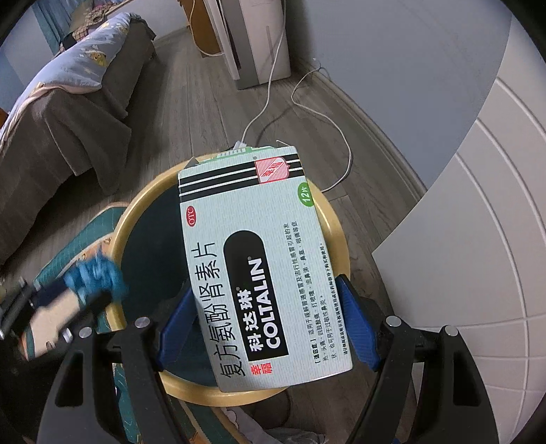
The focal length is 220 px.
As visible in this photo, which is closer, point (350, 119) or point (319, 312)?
point (319, 312)

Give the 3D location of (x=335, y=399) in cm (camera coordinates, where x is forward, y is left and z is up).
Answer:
(30.6, -12.8, -35.3)

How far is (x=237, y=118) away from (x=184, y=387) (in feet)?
2.41

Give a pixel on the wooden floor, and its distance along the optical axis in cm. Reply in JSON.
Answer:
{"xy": [187, 111], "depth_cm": 74.8}

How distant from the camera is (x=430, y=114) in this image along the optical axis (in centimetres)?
28.7

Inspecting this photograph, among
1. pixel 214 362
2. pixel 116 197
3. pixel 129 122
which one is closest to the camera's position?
pixel 214 362

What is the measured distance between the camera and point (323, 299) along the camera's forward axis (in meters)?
0.10

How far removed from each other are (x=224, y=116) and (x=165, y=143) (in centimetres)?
23.6

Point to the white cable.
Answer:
[268,93]

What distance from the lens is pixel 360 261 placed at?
1.387ft

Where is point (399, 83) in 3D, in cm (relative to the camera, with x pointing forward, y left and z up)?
(32.2, -26.6, 28.9)

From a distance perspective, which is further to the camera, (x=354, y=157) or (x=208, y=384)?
(x=354, y=157)

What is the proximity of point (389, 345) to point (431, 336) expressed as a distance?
0.90 inches

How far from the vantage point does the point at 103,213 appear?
0.881 feet

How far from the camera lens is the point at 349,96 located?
54.1 cm

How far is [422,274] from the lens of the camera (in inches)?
9.54

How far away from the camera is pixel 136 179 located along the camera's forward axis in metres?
0.62

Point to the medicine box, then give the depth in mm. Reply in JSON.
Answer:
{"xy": [253, 272], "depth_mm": 99}

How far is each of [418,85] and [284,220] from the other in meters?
0.41

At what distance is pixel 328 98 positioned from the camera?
631mm
